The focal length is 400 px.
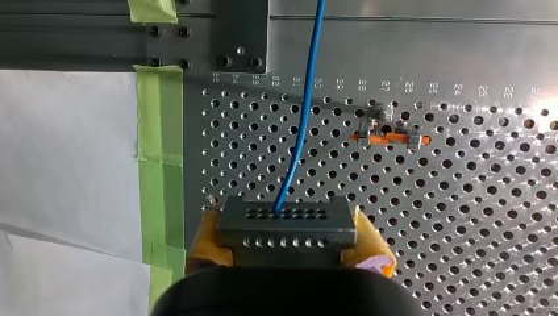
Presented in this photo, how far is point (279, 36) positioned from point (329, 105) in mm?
78

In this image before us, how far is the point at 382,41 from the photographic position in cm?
34.5

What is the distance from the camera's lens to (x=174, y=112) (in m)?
0.400

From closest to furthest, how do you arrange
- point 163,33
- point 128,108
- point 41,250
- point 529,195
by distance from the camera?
point 529,195, point 163,33, point 128,108, point 41,250

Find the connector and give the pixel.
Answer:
(286,217)

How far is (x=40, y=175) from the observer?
45.7cm

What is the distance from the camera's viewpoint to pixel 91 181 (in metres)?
0.442

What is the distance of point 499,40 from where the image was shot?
32.5 centimetres

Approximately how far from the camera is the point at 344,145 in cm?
37.6

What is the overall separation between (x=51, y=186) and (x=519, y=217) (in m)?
0.485

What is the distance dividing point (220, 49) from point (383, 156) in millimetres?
182

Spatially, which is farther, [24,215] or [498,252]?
[24,215]

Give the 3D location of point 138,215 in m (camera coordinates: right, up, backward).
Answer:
(-0.156, -0.051, -0.436)

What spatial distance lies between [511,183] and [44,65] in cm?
48.0

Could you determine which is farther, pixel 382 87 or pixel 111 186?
pixel 111 186

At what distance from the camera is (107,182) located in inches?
17.22

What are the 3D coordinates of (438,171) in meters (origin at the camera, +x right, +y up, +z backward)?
(0.142, -0.002, -0.358)

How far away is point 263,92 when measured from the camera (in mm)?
377
